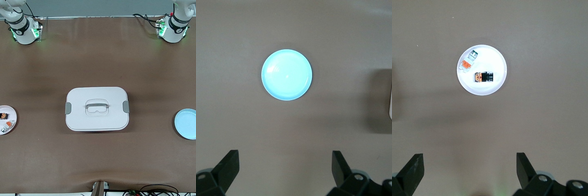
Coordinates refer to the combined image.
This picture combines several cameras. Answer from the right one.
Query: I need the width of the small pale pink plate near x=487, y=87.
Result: 18.5 centimetres
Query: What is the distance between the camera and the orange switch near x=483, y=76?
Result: Close to 57.8 centimetres.
